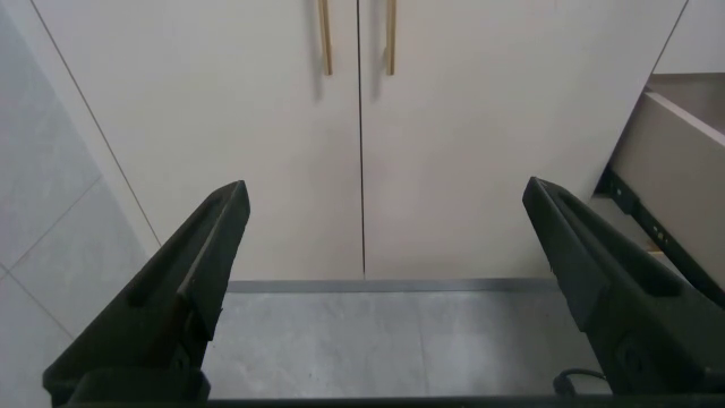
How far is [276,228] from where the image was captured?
71.8 centimetres

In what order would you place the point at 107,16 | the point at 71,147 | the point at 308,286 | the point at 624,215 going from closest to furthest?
the point at 107,16, the point at 71,147, the point at 624,215, the point at 308,286

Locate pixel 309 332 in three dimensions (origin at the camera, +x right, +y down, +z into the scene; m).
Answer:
(-0.116, 0.283, 0.853)

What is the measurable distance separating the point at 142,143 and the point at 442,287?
717 millimetres

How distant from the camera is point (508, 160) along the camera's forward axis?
616 mm

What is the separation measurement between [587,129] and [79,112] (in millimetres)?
784

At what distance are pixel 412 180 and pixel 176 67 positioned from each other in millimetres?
402

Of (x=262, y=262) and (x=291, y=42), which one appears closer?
(x=291, y=42)

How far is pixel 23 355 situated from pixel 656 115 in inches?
36.83

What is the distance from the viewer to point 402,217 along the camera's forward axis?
0.704 m

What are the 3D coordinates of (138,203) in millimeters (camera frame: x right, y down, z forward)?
(-401, -12, 666)

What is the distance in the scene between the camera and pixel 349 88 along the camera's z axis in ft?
1.762

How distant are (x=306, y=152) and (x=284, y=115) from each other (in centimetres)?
7.2

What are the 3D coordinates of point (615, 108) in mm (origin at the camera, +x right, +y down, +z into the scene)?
(388, -154, 552)

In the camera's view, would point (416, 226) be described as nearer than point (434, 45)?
No

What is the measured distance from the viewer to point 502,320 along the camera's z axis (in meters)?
0.866

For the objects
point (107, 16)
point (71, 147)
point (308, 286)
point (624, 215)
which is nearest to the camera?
point (107, 16)

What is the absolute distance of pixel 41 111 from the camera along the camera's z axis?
0.511 meters

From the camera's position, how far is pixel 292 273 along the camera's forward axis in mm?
804

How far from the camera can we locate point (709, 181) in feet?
1.462

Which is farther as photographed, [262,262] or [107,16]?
[262,262]

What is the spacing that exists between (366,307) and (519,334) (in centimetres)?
35.7

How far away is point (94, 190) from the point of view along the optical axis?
61.1cm
